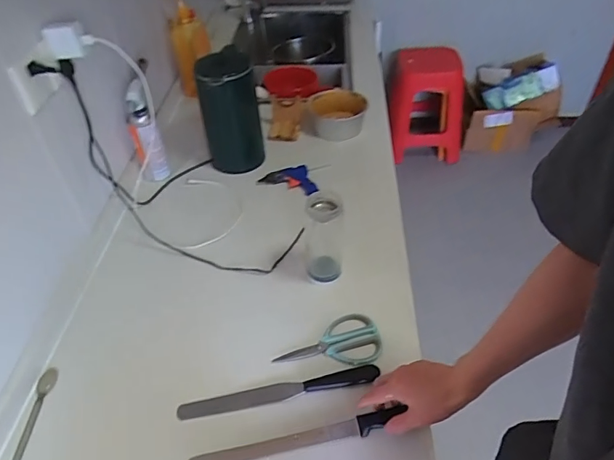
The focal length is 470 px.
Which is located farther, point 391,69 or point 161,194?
point 391,69

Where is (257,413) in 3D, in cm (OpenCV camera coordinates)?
(-7.6, 28.2, 70.5)

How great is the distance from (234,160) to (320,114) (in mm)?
334

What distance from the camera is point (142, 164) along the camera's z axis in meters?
1.102

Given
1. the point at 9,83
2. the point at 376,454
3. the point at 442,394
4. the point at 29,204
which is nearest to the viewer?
the point at 442,394

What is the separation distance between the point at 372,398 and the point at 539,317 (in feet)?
0.857

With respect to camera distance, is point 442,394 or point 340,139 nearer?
point 442,394

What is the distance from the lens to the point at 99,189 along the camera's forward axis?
92.6 cm

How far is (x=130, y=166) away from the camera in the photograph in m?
1.102

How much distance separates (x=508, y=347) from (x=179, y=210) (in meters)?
0.752

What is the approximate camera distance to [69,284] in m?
0.941

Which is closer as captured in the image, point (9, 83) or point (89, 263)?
point (9, 83)

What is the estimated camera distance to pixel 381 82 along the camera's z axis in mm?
2390

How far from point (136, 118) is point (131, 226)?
0.252m

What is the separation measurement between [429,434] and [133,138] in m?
0.880

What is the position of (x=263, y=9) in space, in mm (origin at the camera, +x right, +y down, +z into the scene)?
(-197, -991, 2113)

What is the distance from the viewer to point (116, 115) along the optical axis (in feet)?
3.330

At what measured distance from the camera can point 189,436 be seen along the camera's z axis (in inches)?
26.91

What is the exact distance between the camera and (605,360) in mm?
279

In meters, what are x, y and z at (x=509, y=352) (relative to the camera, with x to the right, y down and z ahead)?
(0.231, 0.141, 0.535)

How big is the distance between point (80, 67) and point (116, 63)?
62 mm

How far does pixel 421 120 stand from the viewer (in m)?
2.668

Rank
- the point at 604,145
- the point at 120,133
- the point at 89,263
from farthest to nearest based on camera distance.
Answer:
1. the point at 120,133
2. the point at 89,263
3. the point at 604,145
